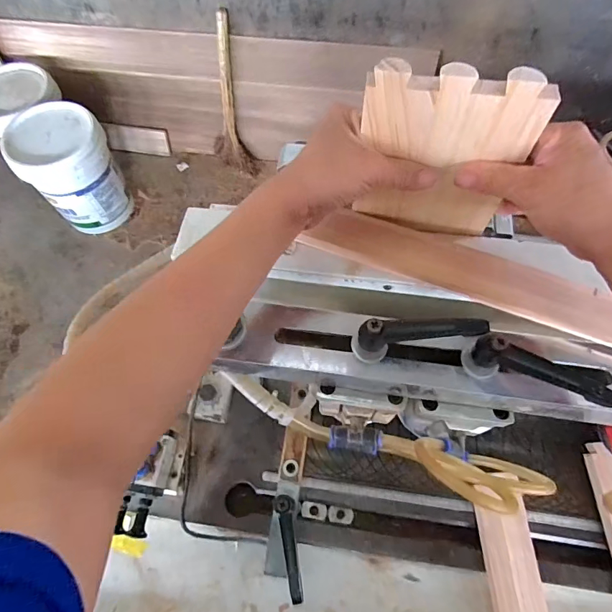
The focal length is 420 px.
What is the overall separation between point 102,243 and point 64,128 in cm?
41.2

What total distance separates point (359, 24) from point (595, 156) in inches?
53.36

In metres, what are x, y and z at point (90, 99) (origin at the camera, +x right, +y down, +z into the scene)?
(-0.884, -0.846, 1.711)

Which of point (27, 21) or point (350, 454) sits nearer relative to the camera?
point (350, 454)

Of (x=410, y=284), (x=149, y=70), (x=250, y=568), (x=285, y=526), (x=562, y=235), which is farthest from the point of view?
(x=149, y=70)

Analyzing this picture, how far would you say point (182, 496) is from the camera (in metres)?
0.455

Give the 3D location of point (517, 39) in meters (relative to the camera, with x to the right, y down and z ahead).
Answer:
(0.695, -0.874, 1.372)

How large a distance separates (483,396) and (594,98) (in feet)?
5.760

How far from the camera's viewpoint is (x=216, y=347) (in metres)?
0.278

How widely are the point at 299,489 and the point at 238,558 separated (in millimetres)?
100

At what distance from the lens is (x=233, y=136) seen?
5.397 ft

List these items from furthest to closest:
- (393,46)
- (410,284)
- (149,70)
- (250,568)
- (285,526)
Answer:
(149,70), (393,46), (250,568), (285,526), (410,284)

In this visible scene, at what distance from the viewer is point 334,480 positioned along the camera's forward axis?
0.473m

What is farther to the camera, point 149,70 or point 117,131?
point 117,131

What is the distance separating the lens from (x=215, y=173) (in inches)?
66.61

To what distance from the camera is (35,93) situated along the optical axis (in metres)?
1.468

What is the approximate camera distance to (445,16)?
1309mm

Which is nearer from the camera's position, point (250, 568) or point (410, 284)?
point (410, 284)

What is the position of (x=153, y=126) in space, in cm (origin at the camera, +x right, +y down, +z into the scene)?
(-63.7, -75.1, 174.5)

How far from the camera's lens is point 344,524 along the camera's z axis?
457 millimetres

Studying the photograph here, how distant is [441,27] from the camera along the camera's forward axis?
1.337 meters

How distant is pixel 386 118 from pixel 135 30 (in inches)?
63.07

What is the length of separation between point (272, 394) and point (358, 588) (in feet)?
0.768
